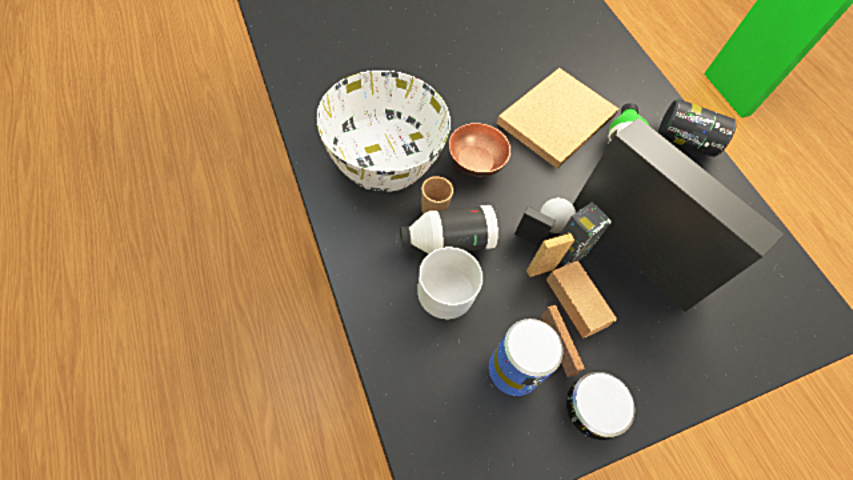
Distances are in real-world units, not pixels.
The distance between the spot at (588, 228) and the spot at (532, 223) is 9.2 centimeters.
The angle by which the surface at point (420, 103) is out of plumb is 16°.
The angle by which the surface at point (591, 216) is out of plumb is 90°.
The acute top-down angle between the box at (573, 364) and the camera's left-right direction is 72°.
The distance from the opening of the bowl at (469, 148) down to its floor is 3.5 centimeters.
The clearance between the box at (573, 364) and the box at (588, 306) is 2.9 centimeters.
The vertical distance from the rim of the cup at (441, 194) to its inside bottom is 5.2 centimeters.
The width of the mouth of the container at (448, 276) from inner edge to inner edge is 8.7 centimeters.
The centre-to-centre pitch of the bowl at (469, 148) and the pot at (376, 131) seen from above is 16.3 centimeters.
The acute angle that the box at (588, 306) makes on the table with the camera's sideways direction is 64°.
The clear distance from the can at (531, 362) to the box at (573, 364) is 3.4 centimeters.
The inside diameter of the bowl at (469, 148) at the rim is 10.3 centimeters.
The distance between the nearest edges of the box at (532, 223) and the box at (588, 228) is 1.6 centimeters.
